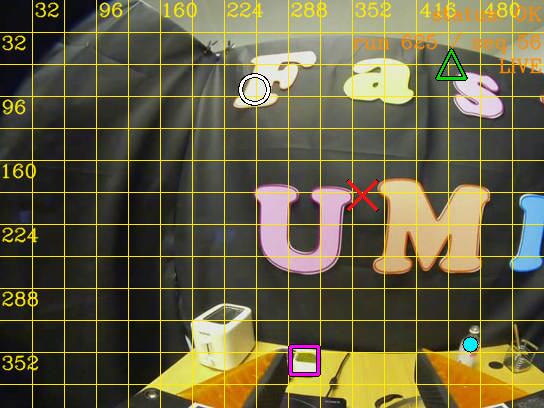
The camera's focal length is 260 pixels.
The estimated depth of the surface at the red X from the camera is 665 millimetres.
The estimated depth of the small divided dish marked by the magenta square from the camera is 622 millimetres.
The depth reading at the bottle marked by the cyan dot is 410 millimetres.
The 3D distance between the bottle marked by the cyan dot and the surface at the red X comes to 557 millimetres.
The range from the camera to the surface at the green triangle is 592 millimetres.
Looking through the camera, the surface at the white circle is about 813 millimetres away.
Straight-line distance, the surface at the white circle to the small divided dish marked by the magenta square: 986 millimetres.
